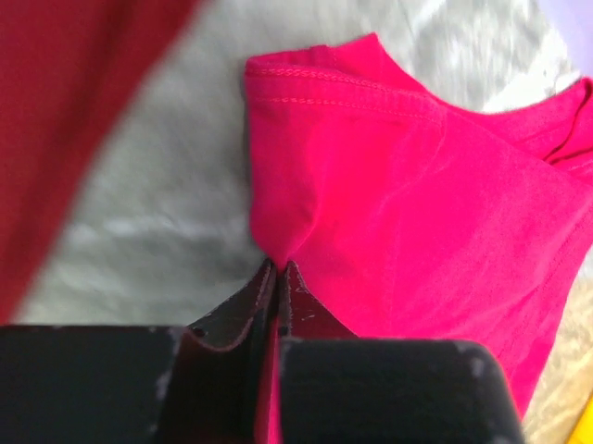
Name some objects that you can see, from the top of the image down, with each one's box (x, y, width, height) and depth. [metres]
1. red cloth: [0, 0, 196, 324]; 0.093 m
2. red cloth: [246, 35, 347, 378]; 0.176 m

